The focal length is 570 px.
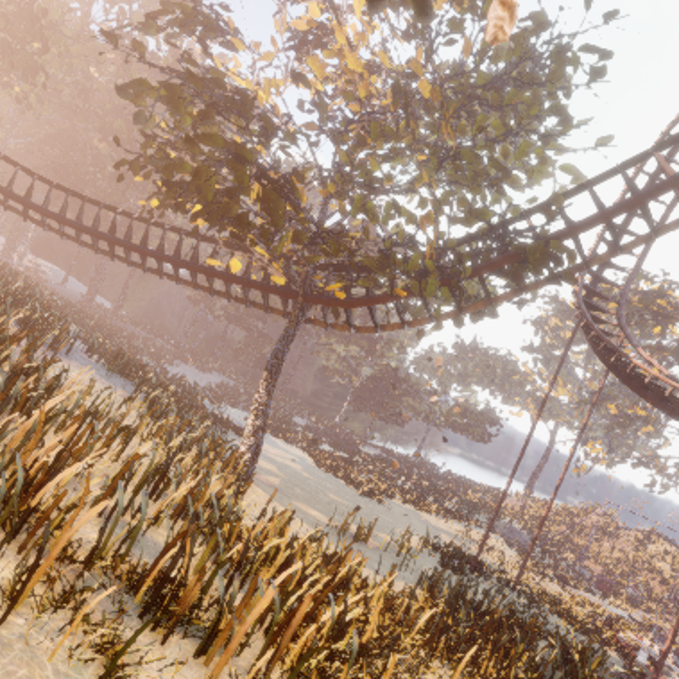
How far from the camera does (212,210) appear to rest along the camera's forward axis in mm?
16966

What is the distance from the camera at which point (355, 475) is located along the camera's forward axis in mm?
37169

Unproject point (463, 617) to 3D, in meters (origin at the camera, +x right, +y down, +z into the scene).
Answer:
(3.31, 7.69, 16.01)

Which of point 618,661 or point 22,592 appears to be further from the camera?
point 618,661

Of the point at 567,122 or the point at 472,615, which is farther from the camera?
the point at 567,122

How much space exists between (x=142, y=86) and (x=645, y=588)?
167 feet

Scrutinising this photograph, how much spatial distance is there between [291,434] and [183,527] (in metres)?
34.0

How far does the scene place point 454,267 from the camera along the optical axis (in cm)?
1817

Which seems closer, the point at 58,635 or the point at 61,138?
the point at 58,635

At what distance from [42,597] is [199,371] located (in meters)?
63.8

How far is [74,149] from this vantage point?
179ft

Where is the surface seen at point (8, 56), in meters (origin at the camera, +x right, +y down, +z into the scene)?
(-20.90, -17.72, 34.50)

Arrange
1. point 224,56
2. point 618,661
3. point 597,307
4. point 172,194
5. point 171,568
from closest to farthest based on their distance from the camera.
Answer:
point 171,568 < point 172,194 < point 618,661 < point 597,307 < point 224,56

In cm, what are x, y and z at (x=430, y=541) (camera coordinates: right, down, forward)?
(424, 985, 2804)

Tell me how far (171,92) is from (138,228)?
43.3 metres

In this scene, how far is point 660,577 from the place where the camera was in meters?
48.9

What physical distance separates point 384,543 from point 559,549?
3490cm

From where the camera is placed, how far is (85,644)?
489cm

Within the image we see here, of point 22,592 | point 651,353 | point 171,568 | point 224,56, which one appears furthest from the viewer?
point 224,56

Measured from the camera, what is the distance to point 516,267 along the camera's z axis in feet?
58.1

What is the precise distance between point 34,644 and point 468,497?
5144 cm

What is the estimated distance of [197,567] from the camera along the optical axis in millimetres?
8255

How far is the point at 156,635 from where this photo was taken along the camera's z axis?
590 cm
